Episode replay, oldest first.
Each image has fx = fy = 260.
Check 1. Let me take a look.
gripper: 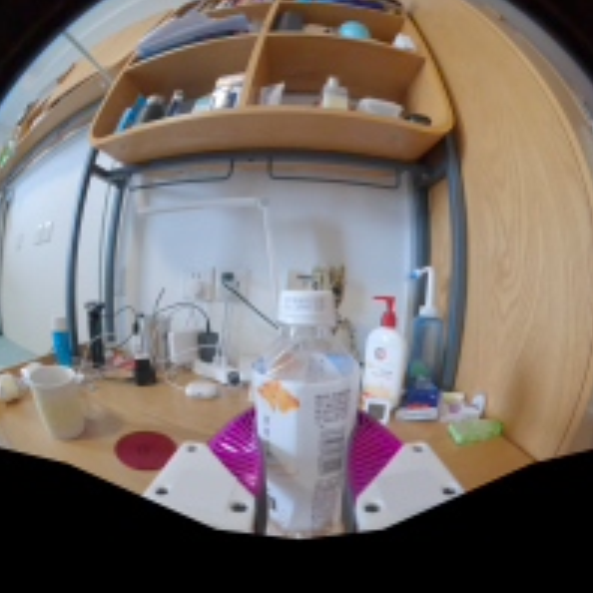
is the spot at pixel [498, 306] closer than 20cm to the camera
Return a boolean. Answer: False
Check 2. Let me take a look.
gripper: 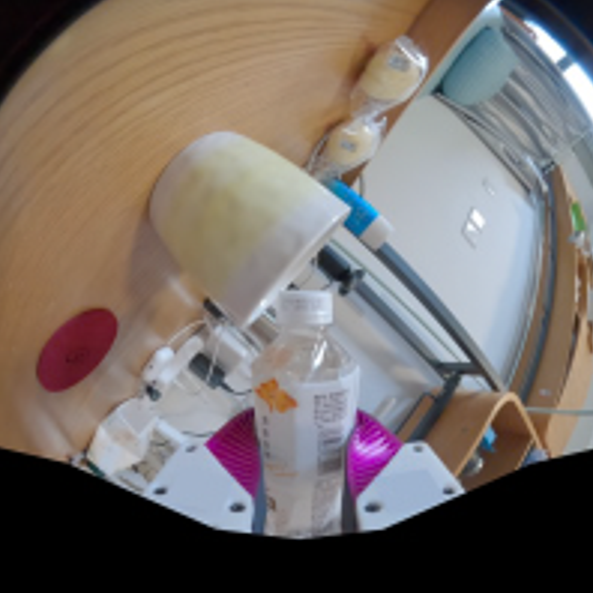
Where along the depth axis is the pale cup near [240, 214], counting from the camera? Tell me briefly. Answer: Close to 10.1cm.
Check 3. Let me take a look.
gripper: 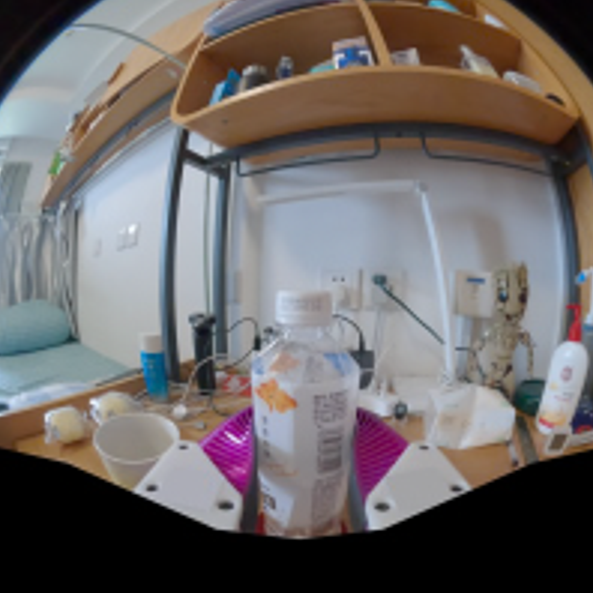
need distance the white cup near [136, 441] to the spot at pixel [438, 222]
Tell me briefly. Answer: approx 59.9cm
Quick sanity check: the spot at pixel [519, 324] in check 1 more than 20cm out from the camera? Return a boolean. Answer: True
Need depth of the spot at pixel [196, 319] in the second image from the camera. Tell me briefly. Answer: Estimated at 39.1cm.
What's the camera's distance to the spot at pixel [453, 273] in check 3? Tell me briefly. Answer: Approximately 41.8cm.
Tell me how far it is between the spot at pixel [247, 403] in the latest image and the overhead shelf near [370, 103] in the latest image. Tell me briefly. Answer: Somewhere around 54.9cm.
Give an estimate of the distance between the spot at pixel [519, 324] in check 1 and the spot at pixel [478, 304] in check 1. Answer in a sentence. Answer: It comes to 11.7cm.
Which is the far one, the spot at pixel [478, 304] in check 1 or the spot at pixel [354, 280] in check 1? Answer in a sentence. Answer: The spot at pixel [354, 280] in check 1 is deeper.
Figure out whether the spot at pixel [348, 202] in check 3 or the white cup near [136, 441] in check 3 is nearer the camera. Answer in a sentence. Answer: The white cup near [136, 441] in check 3 sits closer.
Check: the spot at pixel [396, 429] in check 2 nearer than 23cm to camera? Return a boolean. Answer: False
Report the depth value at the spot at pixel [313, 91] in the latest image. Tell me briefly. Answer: 30.2cm.
